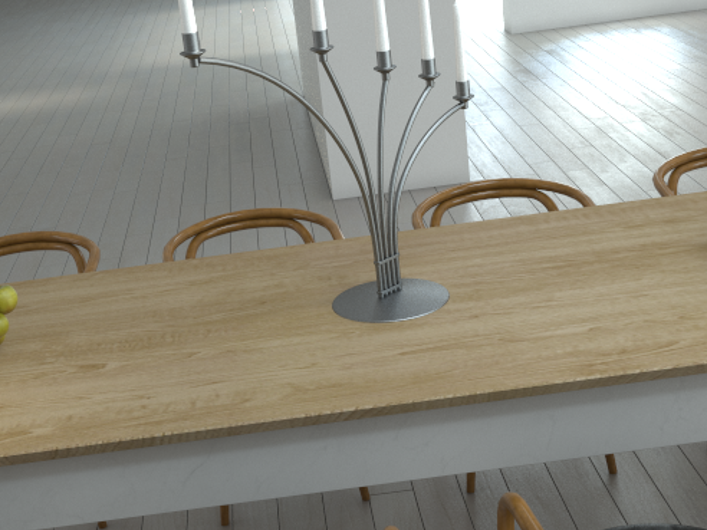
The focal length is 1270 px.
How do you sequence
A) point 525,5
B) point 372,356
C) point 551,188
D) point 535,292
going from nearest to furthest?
point 372,356 → point 535,292 → point 551,188 → point 525,5

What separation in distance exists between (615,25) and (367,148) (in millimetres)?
4477

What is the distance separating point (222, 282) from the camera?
311 cm

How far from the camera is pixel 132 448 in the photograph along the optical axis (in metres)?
2.36

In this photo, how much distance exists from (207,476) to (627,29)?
324 inches

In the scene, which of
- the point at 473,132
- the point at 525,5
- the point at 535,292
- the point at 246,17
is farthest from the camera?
the point at 246,17

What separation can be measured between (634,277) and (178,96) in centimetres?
701

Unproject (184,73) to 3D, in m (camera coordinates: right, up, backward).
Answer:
(-1.37, 1.55, -10.34)

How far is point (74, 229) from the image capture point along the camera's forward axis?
256 inches

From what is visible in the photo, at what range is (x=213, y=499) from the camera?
245 centimetres

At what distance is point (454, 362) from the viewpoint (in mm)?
2520

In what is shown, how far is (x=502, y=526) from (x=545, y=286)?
706mm

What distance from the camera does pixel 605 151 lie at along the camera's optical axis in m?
6.80

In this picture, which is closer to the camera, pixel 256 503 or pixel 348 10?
pixel 256 503

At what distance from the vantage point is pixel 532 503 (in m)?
3.52

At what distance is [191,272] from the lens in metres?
3.20

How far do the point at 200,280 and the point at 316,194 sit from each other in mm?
3513

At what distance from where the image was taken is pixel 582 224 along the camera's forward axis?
3.23 m

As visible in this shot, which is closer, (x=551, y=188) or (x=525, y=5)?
(x=551, y=188)

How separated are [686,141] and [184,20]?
4.93 meters

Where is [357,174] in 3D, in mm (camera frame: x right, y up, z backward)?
(7, 193, -2725)

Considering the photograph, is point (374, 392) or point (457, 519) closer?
point (374, 392)

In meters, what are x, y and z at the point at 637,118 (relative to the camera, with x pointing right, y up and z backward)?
(1.62, 0.83, -7.38)
